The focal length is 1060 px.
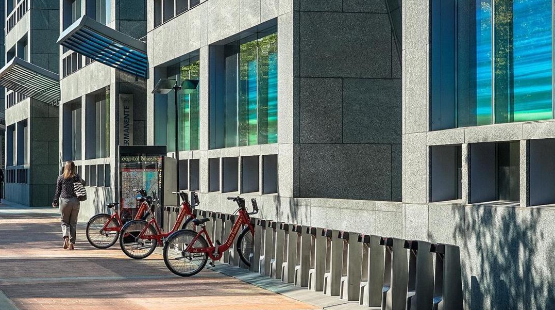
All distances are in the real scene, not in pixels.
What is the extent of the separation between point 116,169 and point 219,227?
39.6 ft

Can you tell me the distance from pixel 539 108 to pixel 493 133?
24.4 inches

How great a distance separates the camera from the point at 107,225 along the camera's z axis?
21.7 meters

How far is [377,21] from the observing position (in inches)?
740

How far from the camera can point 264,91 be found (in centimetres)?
2108

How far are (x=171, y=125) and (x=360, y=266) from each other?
1567 cm

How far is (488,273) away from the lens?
11.4 meters

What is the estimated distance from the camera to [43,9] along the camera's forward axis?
46.6m

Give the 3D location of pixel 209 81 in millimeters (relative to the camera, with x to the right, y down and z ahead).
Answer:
(-1510, -1624, 23389)

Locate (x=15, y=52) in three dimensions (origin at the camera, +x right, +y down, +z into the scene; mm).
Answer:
(-13336, -5224, 53579)

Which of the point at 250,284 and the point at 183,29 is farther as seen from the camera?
the point at 183,29

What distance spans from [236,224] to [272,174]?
3.90 m

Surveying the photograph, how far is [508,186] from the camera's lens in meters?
12.2

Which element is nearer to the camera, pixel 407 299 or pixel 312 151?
pixel 407 299

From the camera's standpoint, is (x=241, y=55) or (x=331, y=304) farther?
(x=241, y=55)

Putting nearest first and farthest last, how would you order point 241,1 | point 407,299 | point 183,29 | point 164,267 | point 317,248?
point 407,299 < point 317,248 < point 164,267 < point 241,1 < point 183,29

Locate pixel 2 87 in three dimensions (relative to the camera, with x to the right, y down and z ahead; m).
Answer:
(-16.13, -3.93, 61.66)

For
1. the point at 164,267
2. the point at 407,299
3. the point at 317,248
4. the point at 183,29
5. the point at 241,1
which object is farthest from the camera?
the point at 183,29

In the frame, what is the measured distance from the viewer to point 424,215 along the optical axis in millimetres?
13132

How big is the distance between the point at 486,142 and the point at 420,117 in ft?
4.09

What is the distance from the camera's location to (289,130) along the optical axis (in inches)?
735

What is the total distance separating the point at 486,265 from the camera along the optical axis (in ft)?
37.7

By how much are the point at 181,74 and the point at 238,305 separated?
14.3 m
